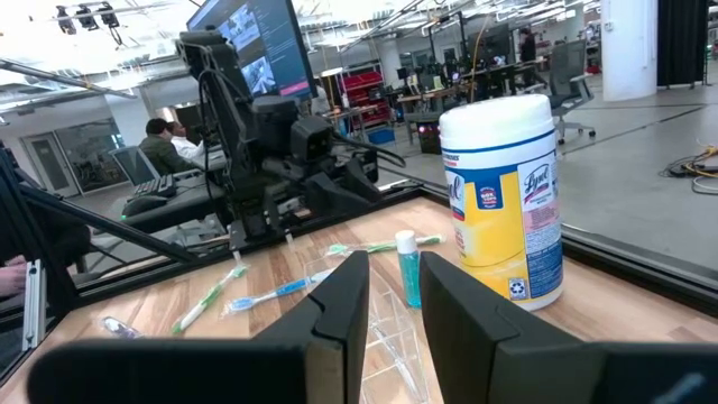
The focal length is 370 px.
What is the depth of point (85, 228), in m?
0.69
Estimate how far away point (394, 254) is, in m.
0.59
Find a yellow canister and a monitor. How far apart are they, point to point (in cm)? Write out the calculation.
Yellow canister: at (497, 130), depth ≈ 32.6 cm
Monitor: at (255, 23), depth ≈ 109.4 cm
Offset across the image ≈ 65.0 cm
Depth offset = 109.4 - 32.6 = 76.8 cm
Straight-line distance = √(offset across the image² + depth offset²) = √(65.0² + 76.8²) = 100.6 cm
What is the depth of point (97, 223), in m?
0.64
